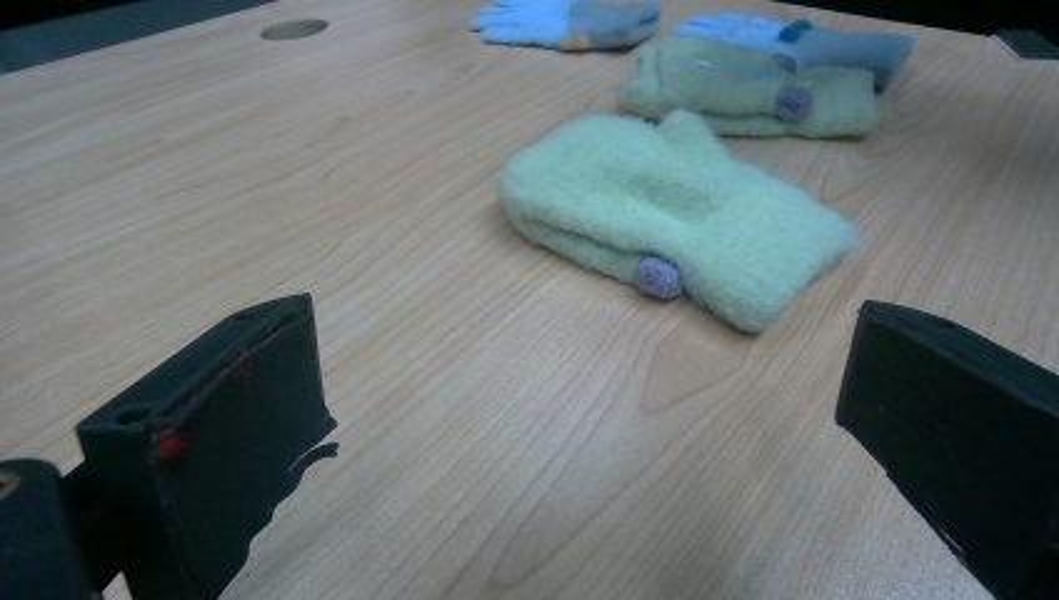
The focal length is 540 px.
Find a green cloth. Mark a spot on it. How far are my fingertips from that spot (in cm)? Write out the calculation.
Where the fingertips would meet: at (575, 336), depth: about 11.4 cm
Green cloth: at (628, 191), depth: about 18.5 cm
Forward = object depth - fingertip depth = 18.5 - 11.4 = 7.1 cm
Right of the fingertips: about 2.4 cm
Down from the fingertips: about -4.5 cm
Straight-line distance = sqrt(forward^2 + right^2 + down^2) = sqrt(7.1^2 + 2.4^2 + (-4.5)^2) = 8.7 cm
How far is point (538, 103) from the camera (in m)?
0.291
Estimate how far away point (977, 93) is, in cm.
28.4
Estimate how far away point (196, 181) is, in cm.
24.8
